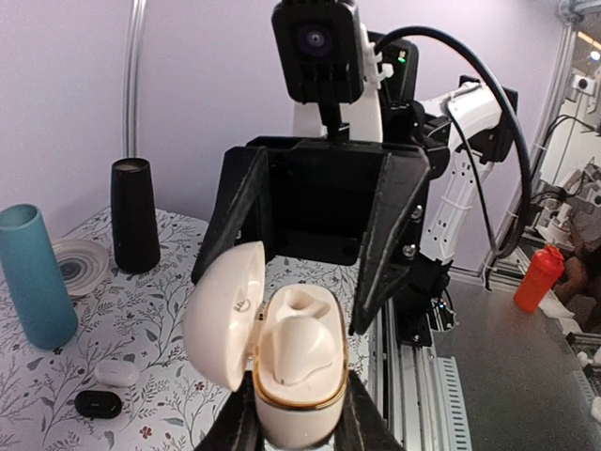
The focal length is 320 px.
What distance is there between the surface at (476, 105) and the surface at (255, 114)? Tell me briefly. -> ~19.9 inches
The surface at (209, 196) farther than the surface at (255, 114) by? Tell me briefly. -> Estimated 4.6 inches.
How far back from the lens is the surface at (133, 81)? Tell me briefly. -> 28.1 inches or so.
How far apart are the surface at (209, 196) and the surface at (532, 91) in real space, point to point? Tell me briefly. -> Close to 33.5 inches.
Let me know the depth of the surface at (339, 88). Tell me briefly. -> Approximately 5.3 inches.
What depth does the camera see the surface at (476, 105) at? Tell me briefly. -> About 13.3 inches from the camera.
